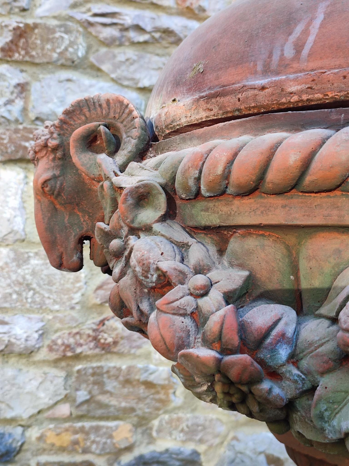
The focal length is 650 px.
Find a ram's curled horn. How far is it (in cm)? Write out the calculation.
Location: (105, 127)
Edges: (56, 129), (149, 134)
Span in pixels = √((149 - 56)² + (134 - 129)²) = 93 px
Real span ≈ 10.4 cm
Distance = focal length × real span / span in pixels = 650 × 10.4 / 93 = 72.7 cm
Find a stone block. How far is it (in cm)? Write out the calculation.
Location: (134, 26)
Edges: (71, 15), (197, 27)
Span in pixels = √((197 - 71)² + (27 - 15)²) = 127 px
Real span ≈ 25.1 cm
Distance = focal length × real span / span in pixels = 650 × 25.1 / 127 = 128.5 cm
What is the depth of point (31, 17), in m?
1.240
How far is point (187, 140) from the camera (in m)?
0.658
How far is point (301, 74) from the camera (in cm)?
57.7
